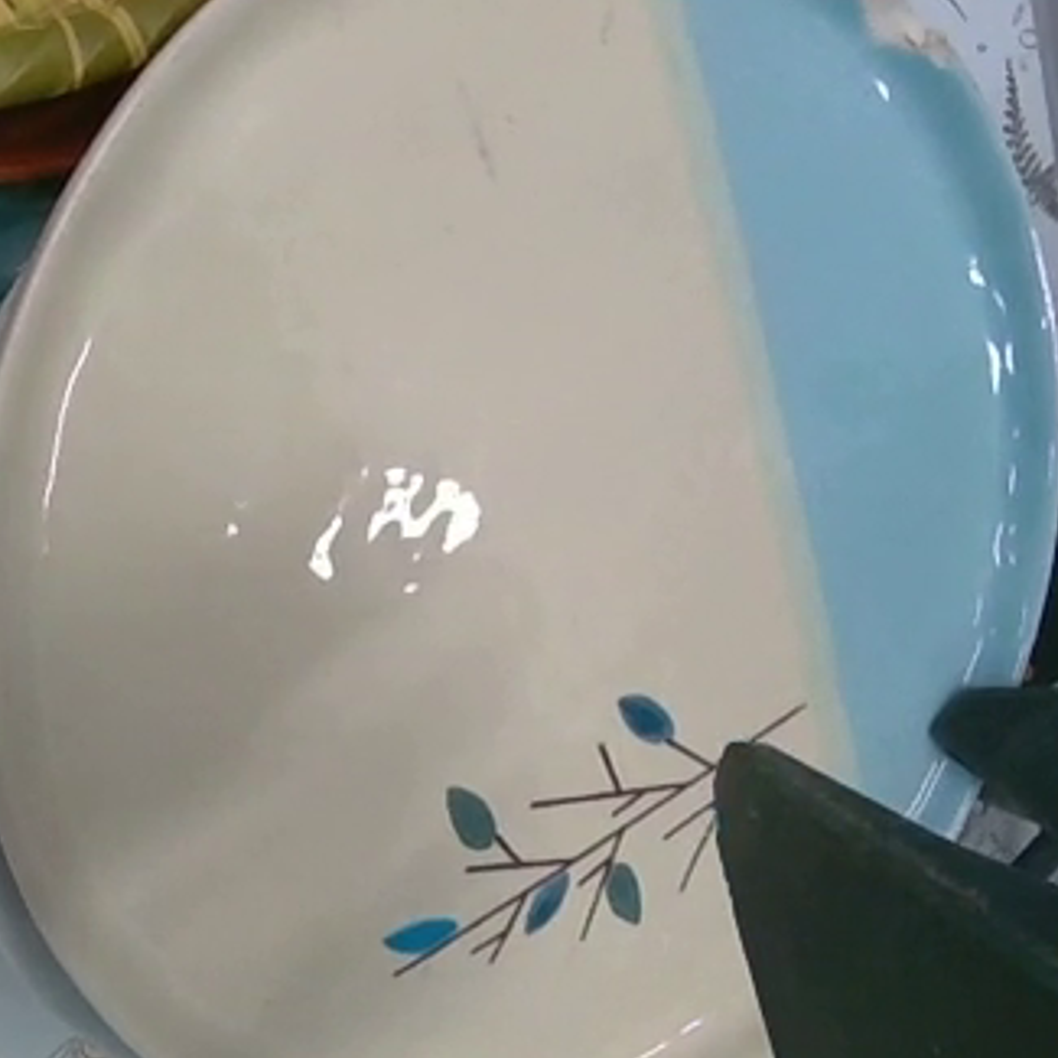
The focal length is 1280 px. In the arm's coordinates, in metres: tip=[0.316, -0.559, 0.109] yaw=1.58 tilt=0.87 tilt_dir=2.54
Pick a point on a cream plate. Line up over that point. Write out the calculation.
Cream plate: pixel (525, 405)
Where the gripper would land: (201, 702)
Gap right in the image ≈ 0.054 m
Gap up in the image ≈ 0.040 m
Image right, in the arm's axes = (cos(yaw), sin(yaw)) = (cos(1.58), sin(1.58)) = (-0.009, 1.000)
Image up, in the arm's axes = (-sin(yaw), cos(yaw)) = (-1.000, -0.009)
Move = gap right × image right + gap up × image up = 0.054 × (-0.009, 1.000) + 0.040 × (-1.000, -0.009) = (-0.040, 0.054) m
Goal = tip + move = (0.316, -0.559) + (-0.040, 0.054) = (0.276, -0.505) m
Length of the move = √((-0.040)² + 0.054²) = 0.067 m
Lined up before the move (within 0.02 m)? 0.067 ≥ 0.02, so no
